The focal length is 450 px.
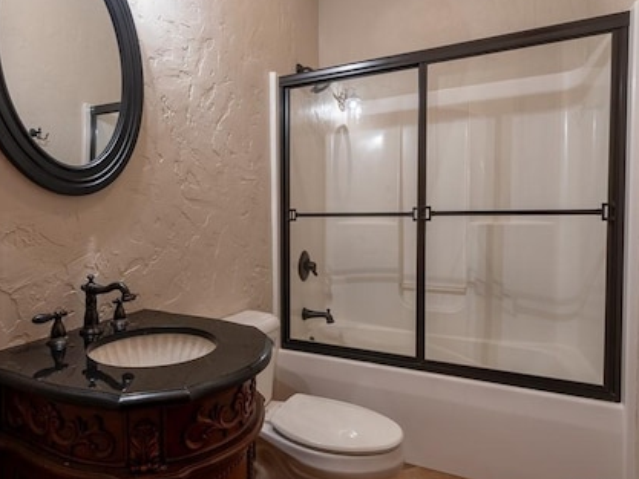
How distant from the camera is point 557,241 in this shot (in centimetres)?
239

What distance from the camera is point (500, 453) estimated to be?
1.93 metres

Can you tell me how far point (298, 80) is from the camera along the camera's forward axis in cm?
223

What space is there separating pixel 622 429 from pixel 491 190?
3.91ft

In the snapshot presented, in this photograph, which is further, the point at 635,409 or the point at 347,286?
the point at 347,286

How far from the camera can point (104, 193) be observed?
1.26 metres

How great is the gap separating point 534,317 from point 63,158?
228 cm

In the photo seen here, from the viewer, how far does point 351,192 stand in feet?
8.79

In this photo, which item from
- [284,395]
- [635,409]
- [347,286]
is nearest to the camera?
[635,409]

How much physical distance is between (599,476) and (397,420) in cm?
71

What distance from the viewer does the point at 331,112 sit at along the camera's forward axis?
2585 millimetres

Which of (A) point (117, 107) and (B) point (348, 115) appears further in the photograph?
(B) point (348, 115)

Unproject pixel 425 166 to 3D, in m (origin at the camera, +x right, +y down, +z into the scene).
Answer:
(0.46, -0.33, 2.12)

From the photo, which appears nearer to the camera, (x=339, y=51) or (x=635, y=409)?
(x=635, y=409)

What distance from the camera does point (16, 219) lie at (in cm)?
100

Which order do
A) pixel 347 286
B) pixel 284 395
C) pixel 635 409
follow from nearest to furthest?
pixel 635 409 → pixel 284 395 → pixel 347 286

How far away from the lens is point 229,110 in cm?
186

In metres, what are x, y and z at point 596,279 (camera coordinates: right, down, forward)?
(1.13, 0.16, 2.09)

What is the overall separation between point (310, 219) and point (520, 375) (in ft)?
3.87

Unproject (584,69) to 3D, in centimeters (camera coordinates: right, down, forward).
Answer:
(110, -72, 209)

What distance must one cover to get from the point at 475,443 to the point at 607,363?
1.87 ft

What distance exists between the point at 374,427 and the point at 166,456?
916 millimetres

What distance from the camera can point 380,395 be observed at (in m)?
2.10
